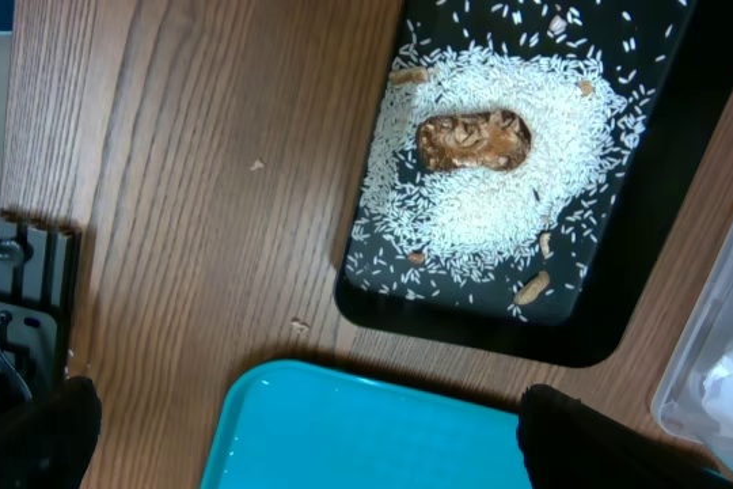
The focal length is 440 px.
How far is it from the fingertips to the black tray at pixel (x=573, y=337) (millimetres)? That's about 282 mm.
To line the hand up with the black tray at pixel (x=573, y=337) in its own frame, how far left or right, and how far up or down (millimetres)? It's 184 mm to the right and 120 mm down in the gripper's frame.
